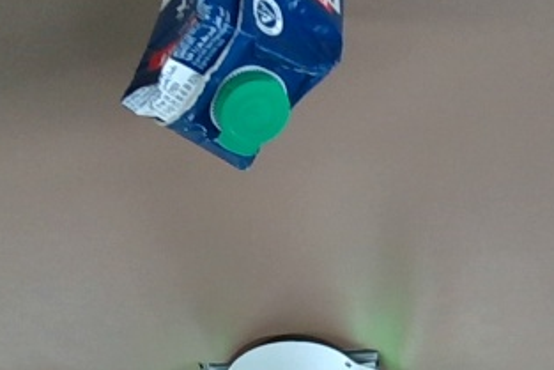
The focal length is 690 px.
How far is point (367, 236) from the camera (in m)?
0.61
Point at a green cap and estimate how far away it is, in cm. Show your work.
Location: (250, 107)
Edge pixels: (217, 141), (279, 80)
Apparent span = √((279 − 217)² + (141 − 80)²) = 87 px
True span ≈ 3.6 cm
Depth = focal length × true span / apparent span = 690 × 3.6 / 87 = 28.6 cm
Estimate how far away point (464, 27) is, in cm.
47.5
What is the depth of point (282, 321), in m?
0.68
